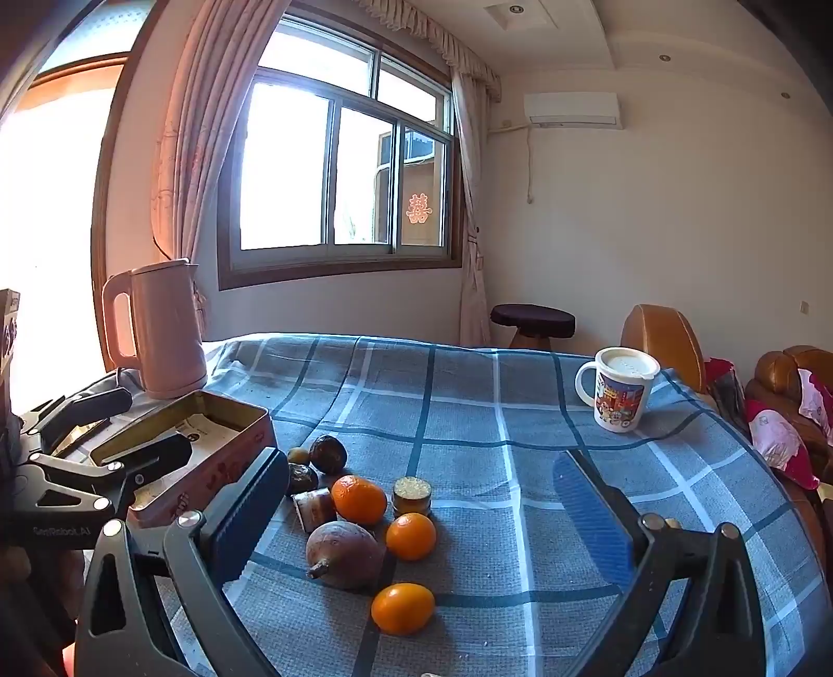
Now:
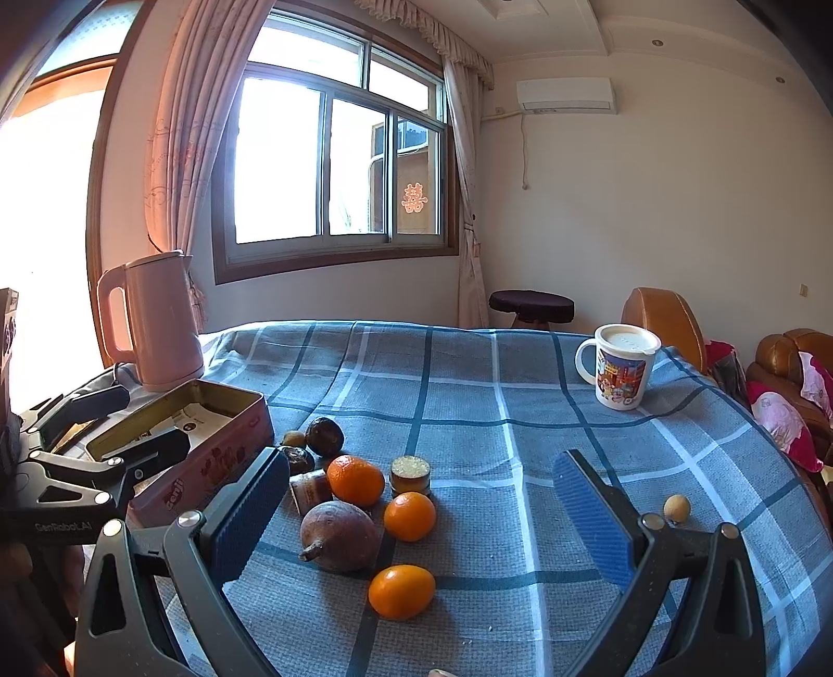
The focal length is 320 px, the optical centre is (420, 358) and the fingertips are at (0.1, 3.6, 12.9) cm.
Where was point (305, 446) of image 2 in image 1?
[309, 463]
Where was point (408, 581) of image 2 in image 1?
[409, 598]
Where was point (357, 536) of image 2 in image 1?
[361, 556]
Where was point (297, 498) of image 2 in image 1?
[302, 516]
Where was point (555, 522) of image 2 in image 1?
[551, 544]
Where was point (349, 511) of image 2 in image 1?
[353, 532]
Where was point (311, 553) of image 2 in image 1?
[317, 571]
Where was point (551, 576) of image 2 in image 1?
[544, 595]
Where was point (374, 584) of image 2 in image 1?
[377, 601]
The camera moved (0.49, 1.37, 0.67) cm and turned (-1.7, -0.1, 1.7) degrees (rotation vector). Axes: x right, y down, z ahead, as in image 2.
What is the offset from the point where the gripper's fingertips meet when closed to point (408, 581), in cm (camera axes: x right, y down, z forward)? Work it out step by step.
In image 1: (409, 598)
Lens distortion: too large to triangulate
Estimated depth ≈ 15.1 cm
Right of the camera ≈ -0.6 cm
Down from the camera ≈ 12.8 cm
From the fingertips = (right, down, depth) - fingertips = (-0.6, 12.8, 15.1) - (0.1, 3.6, 12.9) = (-0.7, 9.2, 2.2) cm
Would the fingertips close on that exact spot? no
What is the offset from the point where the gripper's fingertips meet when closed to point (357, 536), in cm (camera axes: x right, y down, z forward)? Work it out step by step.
In image 1: (361, 556)
Lens distortion: large, but it has little effect on this depth
Without the rotation = (361, 556) rotated by (1.7, 0.1, -1.7) degrees = (368, 545)
Shift in x = 368 - 357 = 11 px
Pixels from centre = 368 - 420 = -52 px
Depth = (focal length × move right - pixels from centre × move ahead) / shift = (320 × 0.49 - (-52) × 0.67) / 11 = (156.8 - (-34.84)) / 11 = 191.64 / 11 = 17.4 cm
Right of the camera ≈ -3.9 cm
Down from the camera ≈ 11.0 cm
From the fingertips = (right, down, depth) - fingertips = (-3.9, 11.0, 17.4) - (0.1, 3.6, 12.9) = (-4.0, 7.4, 4.5) cm
Would the fingertips close on that exact spot? no
